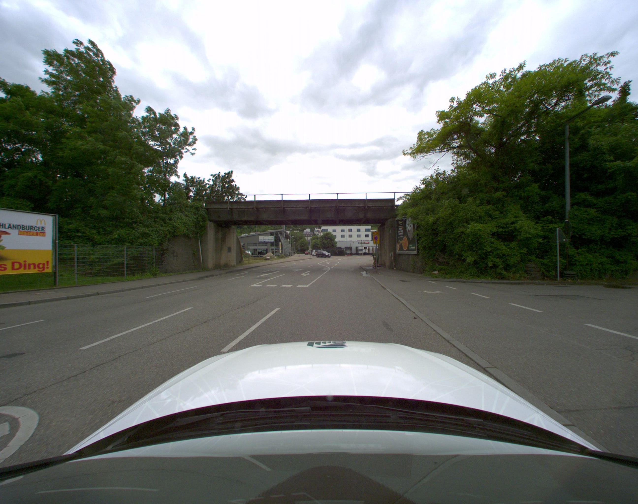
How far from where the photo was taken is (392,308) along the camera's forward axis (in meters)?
6.50

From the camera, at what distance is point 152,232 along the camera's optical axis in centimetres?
1685

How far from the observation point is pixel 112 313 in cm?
639

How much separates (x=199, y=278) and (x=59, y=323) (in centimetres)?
1157

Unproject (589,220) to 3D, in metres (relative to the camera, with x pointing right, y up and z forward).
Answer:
(13.56, 1.51, 12.18)

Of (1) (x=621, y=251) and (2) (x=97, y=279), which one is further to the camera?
(2) (x=97, y=279)

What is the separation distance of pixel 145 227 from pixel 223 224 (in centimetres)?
844

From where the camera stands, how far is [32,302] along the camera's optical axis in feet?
27.1

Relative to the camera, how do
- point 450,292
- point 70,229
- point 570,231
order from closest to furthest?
point 450,292 < point 570,231 < point 70,229

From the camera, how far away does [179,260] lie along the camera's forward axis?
1854 cm

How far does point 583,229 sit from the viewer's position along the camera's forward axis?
12.0 m

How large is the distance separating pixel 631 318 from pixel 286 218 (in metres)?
19.9

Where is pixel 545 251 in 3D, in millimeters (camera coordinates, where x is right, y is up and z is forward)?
(11868, -69, 12764)

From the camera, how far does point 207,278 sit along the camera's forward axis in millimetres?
17451

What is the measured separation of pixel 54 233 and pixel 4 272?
2.25 m

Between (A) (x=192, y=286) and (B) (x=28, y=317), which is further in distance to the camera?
(A) (x=192, y=286)

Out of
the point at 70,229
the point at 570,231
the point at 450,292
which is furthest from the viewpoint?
the point at 70,229

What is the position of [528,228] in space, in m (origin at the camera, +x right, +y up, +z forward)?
(10.26, 1.11, 11.96)

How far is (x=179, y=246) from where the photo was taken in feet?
61.5

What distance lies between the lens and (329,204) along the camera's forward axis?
70.7 feet

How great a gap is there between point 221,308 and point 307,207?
605 inches

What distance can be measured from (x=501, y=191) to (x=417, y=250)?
588 centimetres

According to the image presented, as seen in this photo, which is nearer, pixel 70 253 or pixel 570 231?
pixel 570 231
